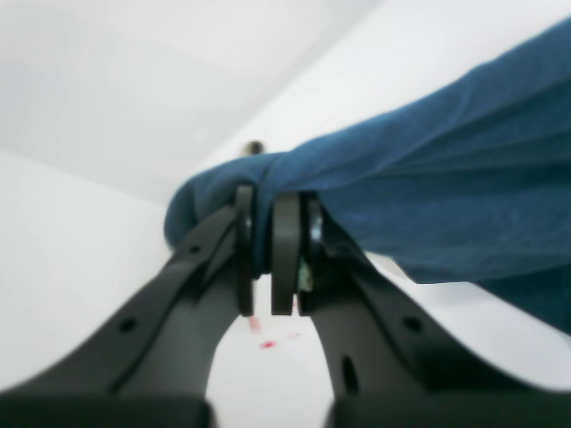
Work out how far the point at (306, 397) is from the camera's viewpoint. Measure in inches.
approximately 15.6in
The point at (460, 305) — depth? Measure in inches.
approximately 12.9in
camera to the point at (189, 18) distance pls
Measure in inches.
approximately 21.0in
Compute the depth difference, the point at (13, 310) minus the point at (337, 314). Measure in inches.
approximately 17.5in
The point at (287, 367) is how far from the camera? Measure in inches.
approximately 16.7in
